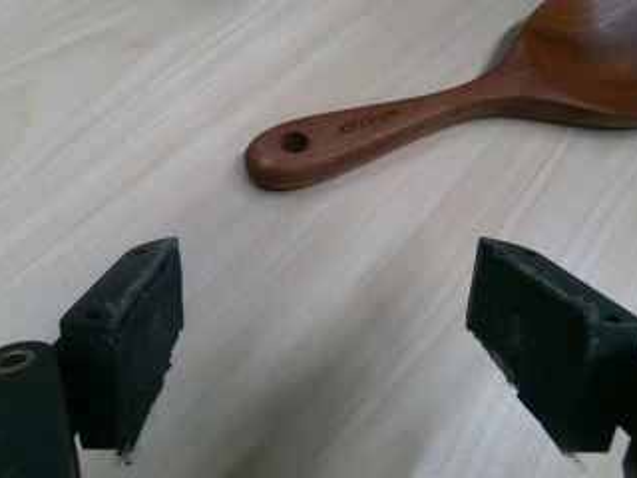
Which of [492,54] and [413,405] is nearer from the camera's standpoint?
[413,405]

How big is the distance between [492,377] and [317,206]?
0.259 feet

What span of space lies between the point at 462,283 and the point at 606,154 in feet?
0.30

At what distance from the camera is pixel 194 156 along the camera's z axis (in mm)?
156

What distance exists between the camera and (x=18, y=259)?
0.13 metres

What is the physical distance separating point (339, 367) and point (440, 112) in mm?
101

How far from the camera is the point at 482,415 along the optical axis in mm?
132

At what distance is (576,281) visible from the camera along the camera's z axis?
8.0 cm

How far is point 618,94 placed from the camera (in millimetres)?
190

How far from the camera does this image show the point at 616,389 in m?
0.07

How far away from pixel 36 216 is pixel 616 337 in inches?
6.17

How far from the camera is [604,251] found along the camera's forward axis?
0.538 ft

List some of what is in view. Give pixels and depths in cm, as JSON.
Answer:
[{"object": "dark wooden rice spoon", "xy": [484, 94], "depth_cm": 17.2}]

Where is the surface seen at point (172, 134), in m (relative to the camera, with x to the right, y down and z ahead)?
(-0.055, -0.039, 0.159)

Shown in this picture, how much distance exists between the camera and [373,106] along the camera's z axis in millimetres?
161

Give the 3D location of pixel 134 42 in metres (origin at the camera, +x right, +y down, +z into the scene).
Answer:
(-0.078, -0.083, 0.177)

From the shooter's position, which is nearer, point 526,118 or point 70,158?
point 70,158

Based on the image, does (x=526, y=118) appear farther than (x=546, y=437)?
Yes
